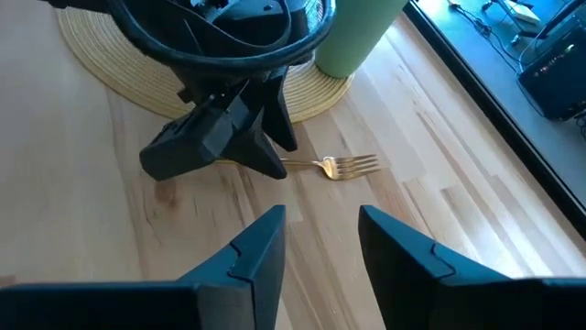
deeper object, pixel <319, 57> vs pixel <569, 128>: Pixel <569, 128>.
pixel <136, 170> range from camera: 24.8 cm.
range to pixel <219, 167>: 27.4 cm.
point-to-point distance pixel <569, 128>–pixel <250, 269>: 328.4 cm.
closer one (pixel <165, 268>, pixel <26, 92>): Pixel <165, 268>.
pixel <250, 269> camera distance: 6.1 cm.
